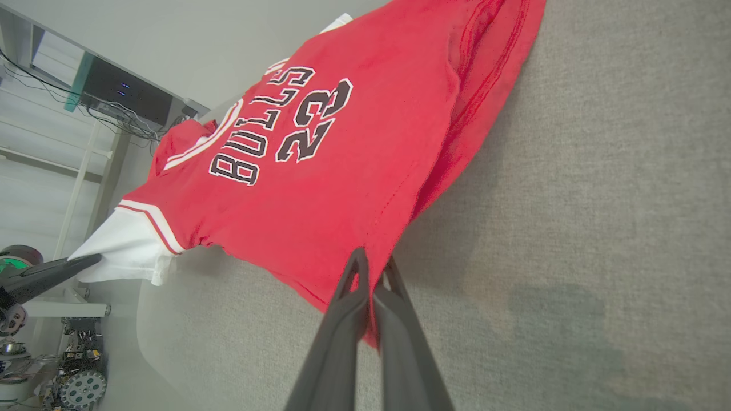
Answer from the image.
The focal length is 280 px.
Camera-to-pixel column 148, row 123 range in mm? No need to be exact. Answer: 1649 mm
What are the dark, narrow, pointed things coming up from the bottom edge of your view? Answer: They are the fingers of your gripper.
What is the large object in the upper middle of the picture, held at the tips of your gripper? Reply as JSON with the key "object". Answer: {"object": "basketball jersey"}
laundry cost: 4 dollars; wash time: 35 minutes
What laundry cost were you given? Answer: 4 dollars
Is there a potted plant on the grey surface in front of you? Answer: No, there is no potted plant on the grey surface.
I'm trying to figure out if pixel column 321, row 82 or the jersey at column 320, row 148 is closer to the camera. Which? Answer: the jersey at column 320, row 148
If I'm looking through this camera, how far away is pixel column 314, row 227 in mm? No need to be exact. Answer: 207 mm
